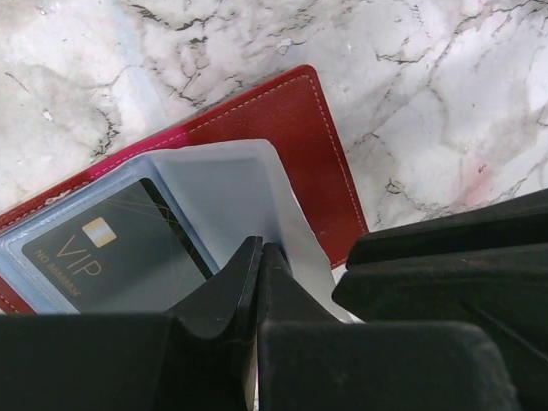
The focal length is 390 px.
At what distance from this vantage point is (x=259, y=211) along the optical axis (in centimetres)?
14.8

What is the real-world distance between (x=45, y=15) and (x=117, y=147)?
0.051 m

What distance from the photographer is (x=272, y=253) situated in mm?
125

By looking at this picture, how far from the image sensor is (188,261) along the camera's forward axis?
17.3 cm

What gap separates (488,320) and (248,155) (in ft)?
0.290

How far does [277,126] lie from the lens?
0.583 ft

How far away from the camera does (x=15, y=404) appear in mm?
29

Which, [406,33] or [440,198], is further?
[440,198]

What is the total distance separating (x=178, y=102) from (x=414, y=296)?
0.116 m

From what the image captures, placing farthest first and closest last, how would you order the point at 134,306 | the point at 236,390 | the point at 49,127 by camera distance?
the point at 134,306 > the point at 49,127 > the point at 236,390

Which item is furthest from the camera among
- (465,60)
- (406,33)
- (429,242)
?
(465,60)

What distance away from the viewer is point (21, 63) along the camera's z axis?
5.33 inches

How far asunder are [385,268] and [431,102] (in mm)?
138

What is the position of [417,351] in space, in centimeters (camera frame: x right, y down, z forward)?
(1.1, 1.2, 3.1)

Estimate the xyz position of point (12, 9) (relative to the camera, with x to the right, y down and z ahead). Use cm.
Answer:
(-8.7, -6.5, 12.9)

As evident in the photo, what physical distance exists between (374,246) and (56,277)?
4.82 inches

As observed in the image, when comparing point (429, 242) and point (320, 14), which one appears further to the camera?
point (320, 14)

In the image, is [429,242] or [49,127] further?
[49,127]

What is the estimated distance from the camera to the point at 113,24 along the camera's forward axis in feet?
0.465

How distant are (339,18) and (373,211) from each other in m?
0.104

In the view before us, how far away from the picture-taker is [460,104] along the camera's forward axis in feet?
0.725

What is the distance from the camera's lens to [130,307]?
170mm

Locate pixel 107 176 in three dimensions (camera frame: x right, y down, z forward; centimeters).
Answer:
(-6.6, -1.2, 15.5)
